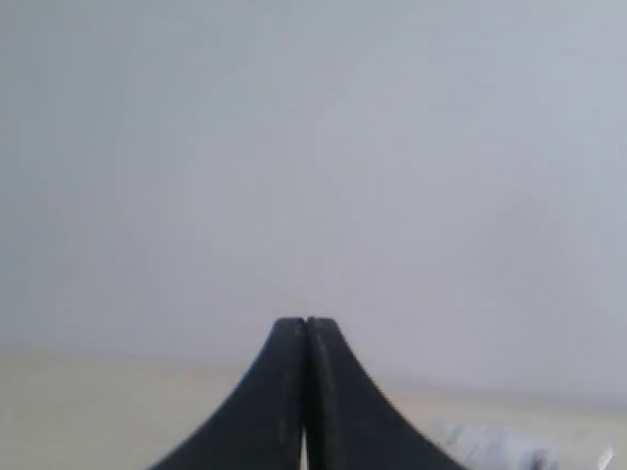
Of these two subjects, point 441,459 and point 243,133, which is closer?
point 441,459

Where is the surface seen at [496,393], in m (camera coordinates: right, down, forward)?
(0.248, 0.215, 0.741)

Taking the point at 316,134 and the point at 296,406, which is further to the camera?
the point at 316,134

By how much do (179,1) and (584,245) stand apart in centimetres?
57.1

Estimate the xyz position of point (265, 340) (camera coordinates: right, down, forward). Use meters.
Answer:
(-0.063, 0.138, 0.700)

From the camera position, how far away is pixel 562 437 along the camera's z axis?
660 mm

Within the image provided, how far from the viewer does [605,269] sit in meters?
0.700

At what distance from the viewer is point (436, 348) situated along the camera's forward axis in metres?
0.720

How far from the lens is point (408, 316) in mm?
706

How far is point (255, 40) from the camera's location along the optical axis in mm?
593

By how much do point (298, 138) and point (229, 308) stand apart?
0.774ft

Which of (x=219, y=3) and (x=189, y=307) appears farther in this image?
(x=189, y=307)

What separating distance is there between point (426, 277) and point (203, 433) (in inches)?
25.22

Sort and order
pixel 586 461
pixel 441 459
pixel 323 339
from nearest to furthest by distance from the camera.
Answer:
pixel 441 459, pixel 323 339, pixel 586 461

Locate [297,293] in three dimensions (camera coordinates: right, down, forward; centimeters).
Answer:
(-2.0, 7.5, 68.9)

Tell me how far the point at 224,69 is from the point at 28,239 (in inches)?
12.46

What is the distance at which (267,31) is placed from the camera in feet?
1.937

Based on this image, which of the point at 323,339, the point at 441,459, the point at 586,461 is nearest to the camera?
the point at 441,459

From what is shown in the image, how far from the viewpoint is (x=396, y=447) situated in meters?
0.071

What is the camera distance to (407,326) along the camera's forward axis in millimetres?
710

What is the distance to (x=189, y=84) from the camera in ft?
1.985

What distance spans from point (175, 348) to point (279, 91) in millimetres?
355

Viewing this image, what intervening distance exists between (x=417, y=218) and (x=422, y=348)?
0.179 metres
